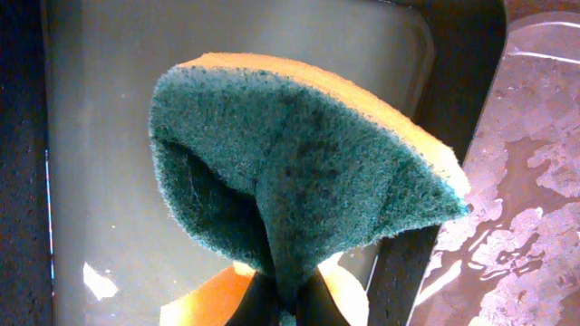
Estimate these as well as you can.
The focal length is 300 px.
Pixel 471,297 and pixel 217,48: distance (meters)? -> 0.200
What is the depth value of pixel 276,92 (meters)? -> 0.064
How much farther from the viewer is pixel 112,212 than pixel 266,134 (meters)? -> 0.083
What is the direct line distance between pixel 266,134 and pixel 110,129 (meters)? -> 0.110
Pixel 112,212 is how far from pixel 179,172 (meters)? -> 0.105
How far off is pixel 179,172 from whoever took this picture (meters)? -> 0.074
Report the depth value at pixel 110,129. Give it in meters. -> 0.142
